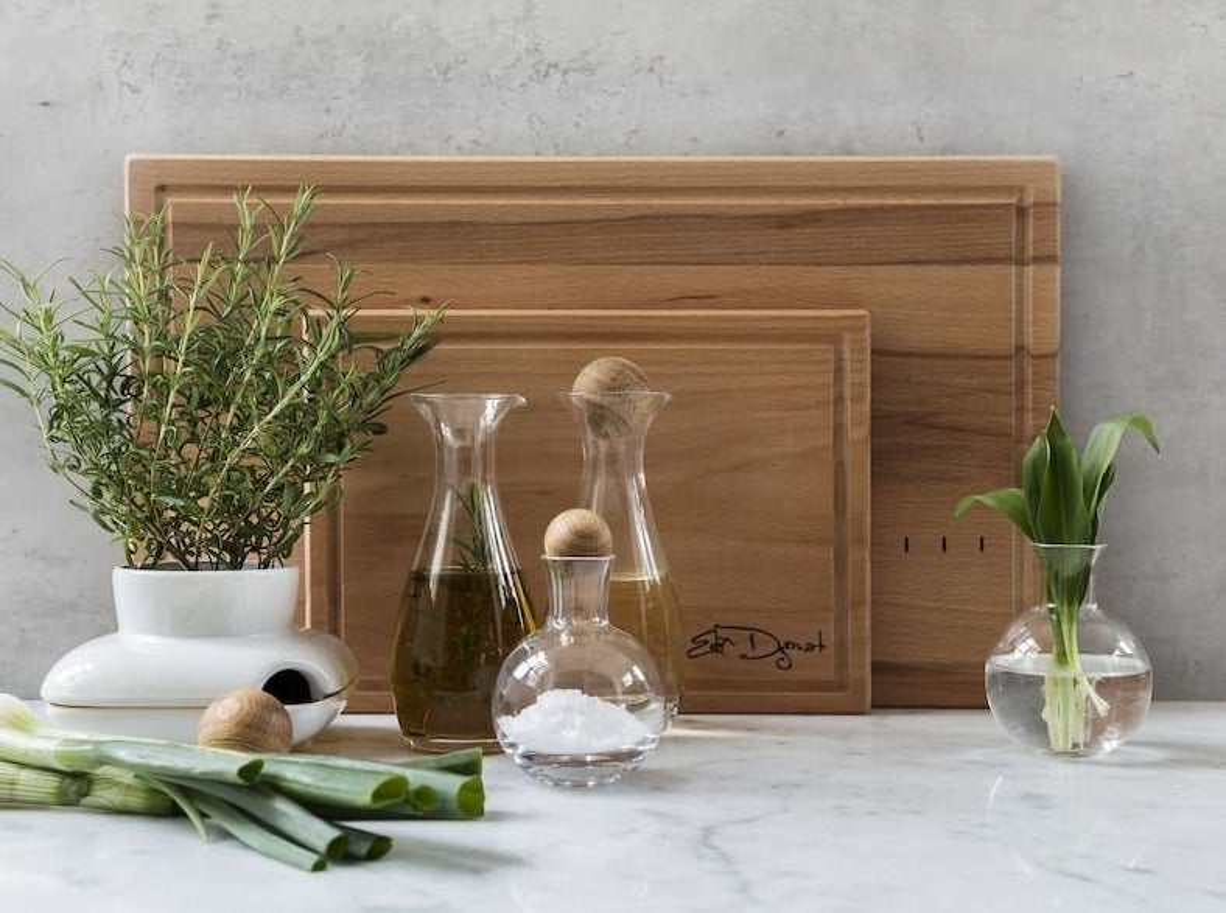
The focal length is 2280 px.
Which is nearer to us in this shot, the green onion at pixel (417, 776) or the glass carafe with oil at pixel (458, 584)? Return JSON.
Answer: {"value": "green onion"}
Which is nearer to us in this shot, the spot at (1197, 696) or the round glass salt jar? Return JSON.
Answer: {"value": "round glass salt jar"}
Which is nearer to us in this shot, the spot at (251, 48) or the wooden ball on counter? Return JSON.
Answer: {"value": "wooden ball on counter"}
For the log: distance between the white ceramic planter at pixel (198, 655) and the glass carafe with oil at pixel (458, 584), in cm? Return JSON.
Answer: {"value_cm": 16}
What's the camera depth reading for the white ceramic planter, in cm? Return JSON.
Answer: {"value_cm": 133}
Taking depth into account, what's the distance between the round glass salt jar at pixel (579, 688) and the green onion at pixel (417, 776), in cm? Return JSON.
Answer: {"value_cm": 13}
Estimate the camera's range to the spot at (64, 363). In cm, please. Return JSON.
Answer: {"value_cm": 136}
